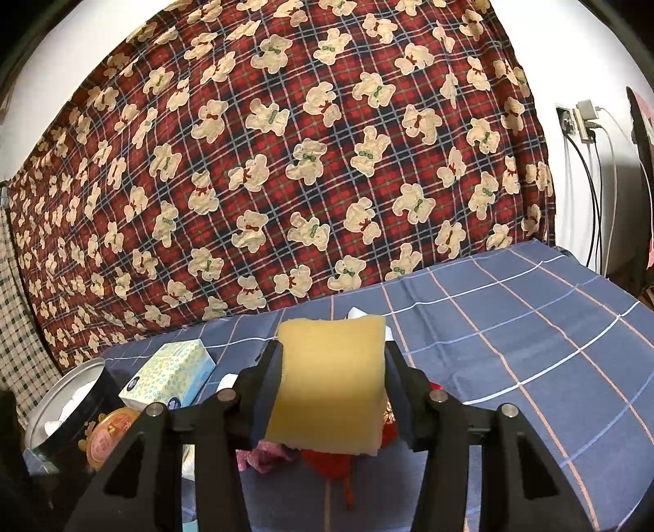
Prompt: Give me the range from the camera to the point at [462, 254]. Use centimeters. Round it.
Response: 44

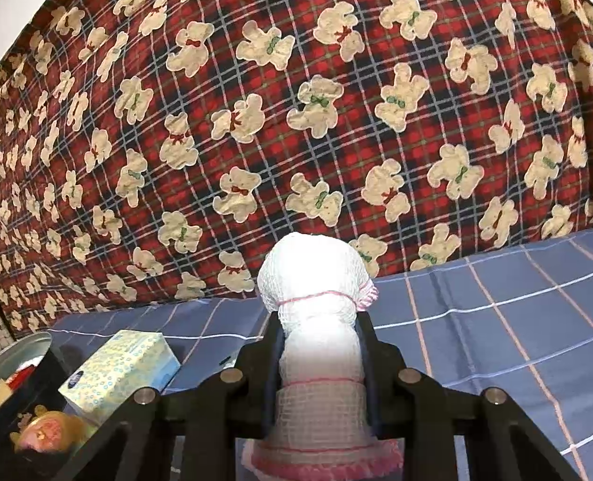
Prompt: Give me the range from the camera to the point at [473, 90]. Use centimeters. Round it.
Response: 27

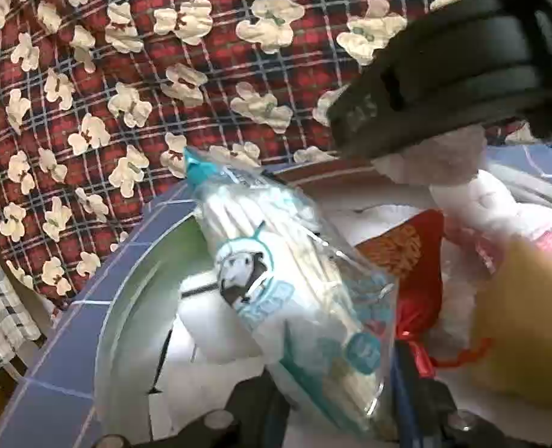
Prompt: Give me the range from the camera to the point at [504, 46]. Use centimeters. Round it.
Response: 5

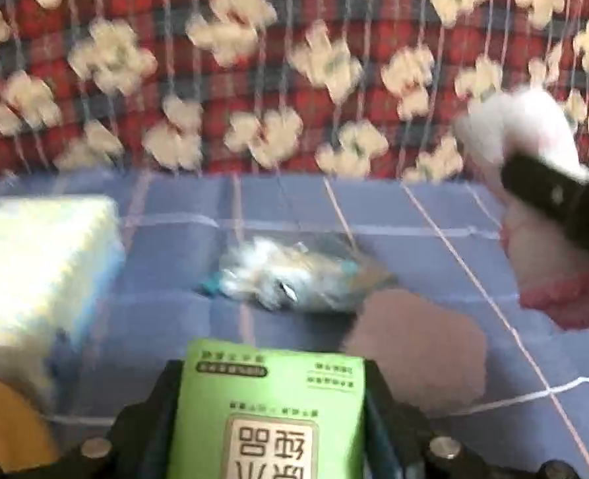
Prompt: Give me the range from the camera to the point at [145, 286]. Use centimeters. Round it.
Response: 25

